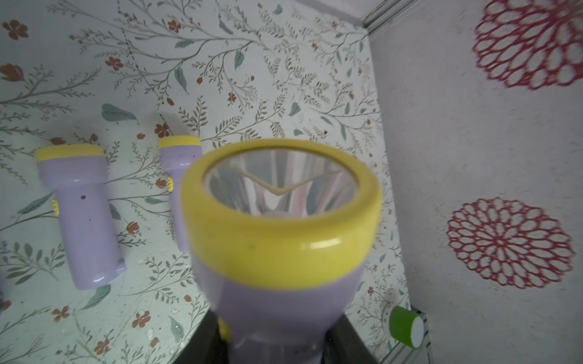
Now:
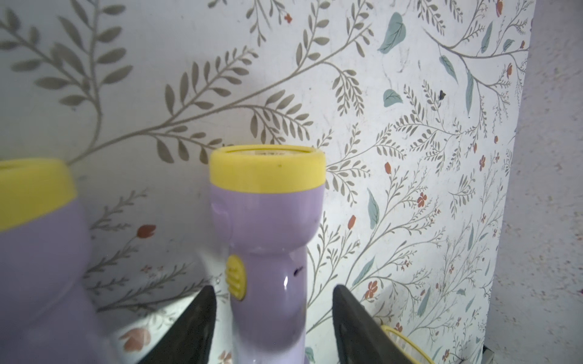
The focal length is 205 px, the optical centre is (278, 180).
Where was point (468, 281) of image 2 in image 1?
[376, 241]
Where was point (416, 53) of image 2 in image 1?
[313, 123]
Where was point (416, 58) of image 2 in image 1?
[313, 124]
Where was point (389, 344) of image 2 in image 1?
on the gripper
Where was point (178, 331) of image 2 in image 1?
on the gripper
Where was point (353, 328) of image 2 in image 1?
on the gripper
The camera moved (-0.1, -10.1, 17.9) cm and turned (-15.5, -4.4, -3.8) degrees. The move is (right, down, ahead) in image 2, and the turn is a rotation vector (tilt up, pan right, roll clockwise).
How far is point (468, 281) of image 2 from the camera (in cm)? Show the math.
Same point in image 1: (376, 241)
Lens distortion: small
Corrected for the turn = (376, 241) rotated by (15.5, 4.4, 3.8) degrees = (389, 192)
Disparity in y = 192 - 281 = -89 px
Pixels from centre = 192 - 180 = 12 px
Depth = (focal length × move down - pixels from centre × move ahead) / disparity = (205 × (-10.1) - 12 × 17.9) / (-89) = (-2070.5 - 214.8) / (-89) = -2285.3 / (-89) = 25.7 cm
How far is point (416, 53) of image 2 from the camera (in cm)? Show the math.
Same point in image 1: (313, 123)
Lens distortion: small, but non-square pixels can throw off triangulation
Estimated depth ≈ 14.9 cm
